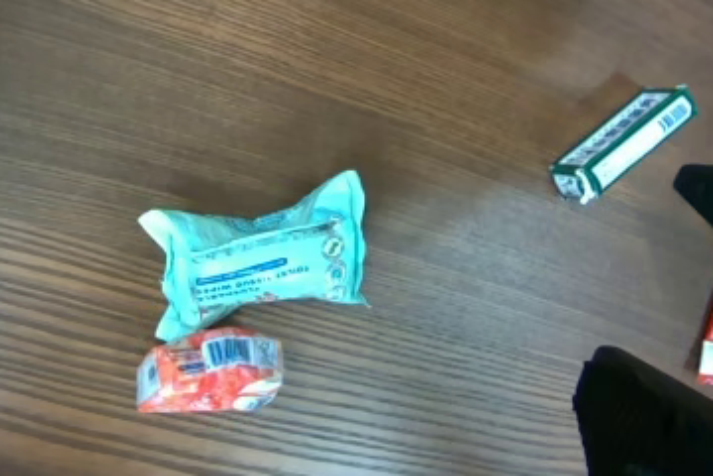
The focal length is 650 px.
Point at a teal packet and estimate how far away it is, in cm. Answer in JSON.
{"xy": [286, 254], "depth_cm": 33.6}
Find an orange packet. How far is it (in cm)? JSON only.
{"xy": [206, 373], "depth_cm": 32.8}
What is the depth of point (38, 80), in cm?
33.4
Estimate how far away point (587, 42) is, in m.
0.427
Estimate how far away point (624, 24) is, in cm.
43.4
